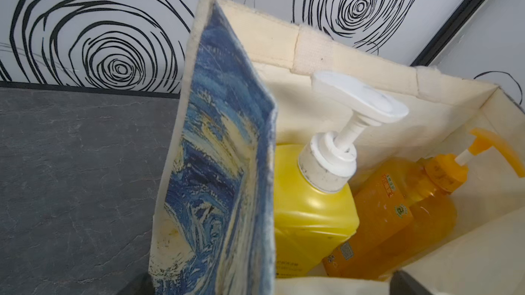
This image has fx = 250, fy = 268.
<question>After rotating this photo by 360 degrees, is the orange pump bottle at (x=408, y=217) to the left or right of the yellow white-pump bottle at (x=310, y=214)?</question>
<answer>right</answer>
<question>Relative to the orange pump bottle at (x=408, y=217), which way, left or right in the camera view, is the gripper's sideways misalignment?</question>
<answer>left</answer>
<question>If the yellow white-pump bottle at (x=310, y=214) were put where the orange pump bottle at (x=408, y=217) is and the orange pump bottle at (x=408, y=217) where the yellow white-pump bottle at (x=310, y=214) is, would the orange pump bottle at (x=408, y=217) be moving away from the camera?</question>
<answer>no</answer>
